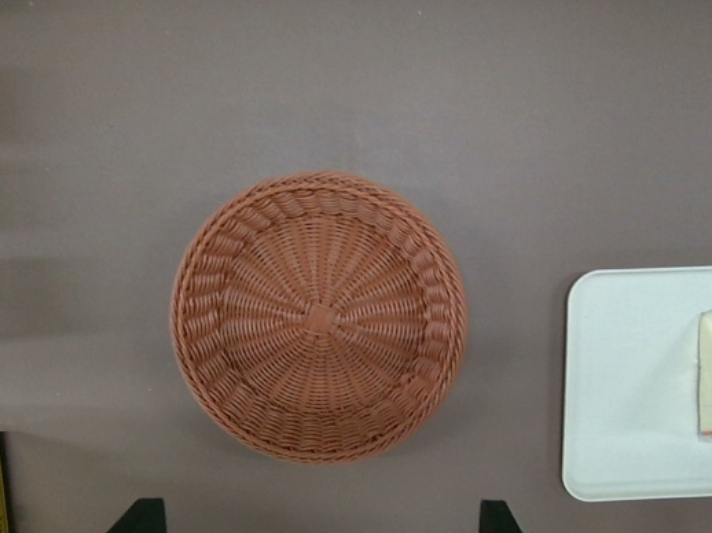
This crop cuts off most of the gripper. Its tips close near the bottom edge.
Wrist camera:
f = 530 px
The gripper needs to line up with the round reddish-brown wicker basket at pixel 318,312; what side-to-side move does that take?
A. 4 centimetres to the right
B. 4 centimetres to the left
B
What is the depth gap between the gripper fingertips and the round reddish-brown wicker basket at pixel 318,312, along the approach direction only?
A. 83 centimetres
B. 41 centimetres
B
